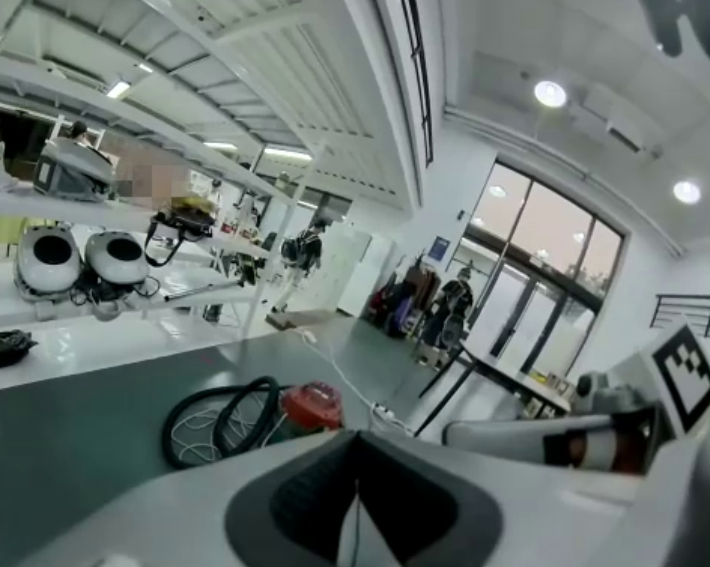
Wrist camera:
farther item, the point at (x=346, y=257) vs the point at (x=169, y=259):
the point at (x=346, y=257)
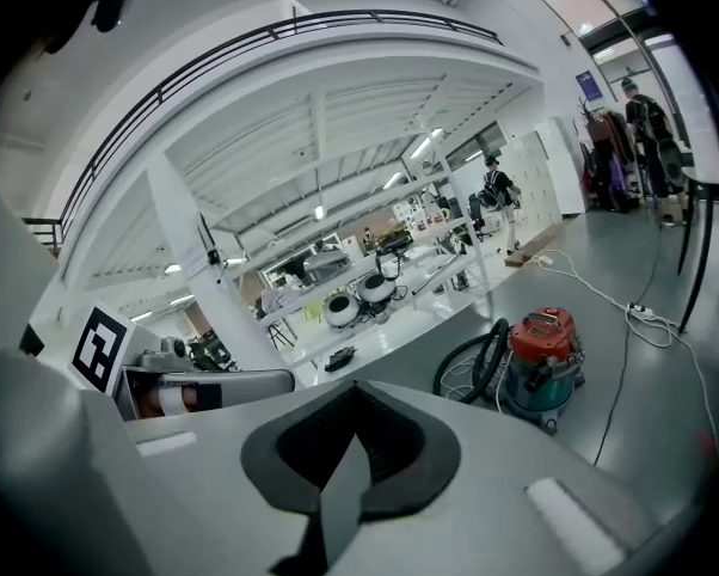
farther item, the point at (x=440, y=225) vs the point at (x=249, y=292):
the point at (x=249, y=292)
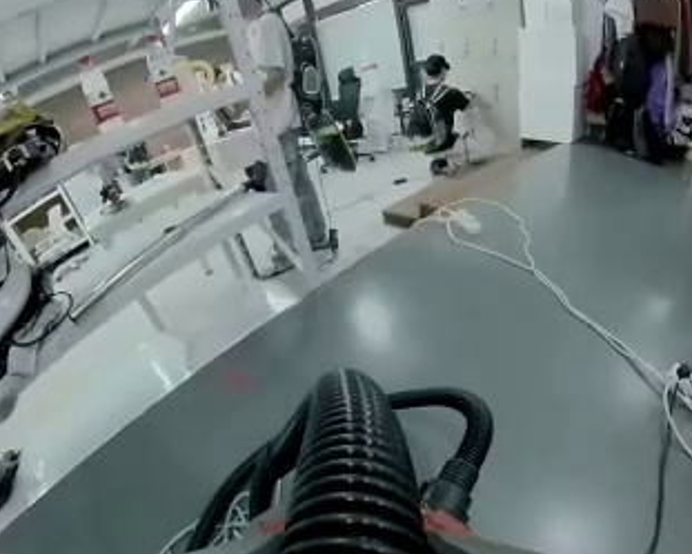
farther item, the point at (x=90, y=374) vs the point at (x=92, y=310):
the point at (x=90, y=374)
